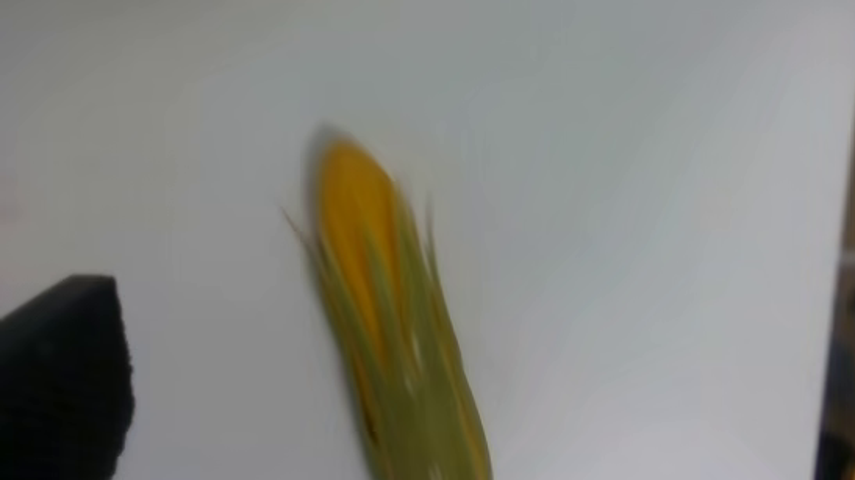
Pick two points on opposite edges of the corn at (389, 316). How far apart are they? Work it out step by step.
Actual span ≈ 4.9 cm
Edges: (333, 332), (445, 301)
Span in the image = √((445 − 333)² + (332 − 301)²) = 116 px
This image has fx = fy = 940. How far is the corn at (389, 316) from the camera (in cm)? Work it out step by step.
Depth = focal length × actual span ÷ span in the image = 940 × 4.9 ÷ 116 = 39.7 cm
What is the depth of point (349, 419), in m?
0.425
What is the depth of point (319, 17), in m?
0.436
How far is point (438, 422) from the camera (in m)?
0.392
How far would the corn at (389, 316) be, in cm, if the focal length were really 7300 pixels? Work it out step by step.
Depth = focal length × actual span ÷ span in the image = 7300 × 4.9 ÷ 116 = 308.4 cm
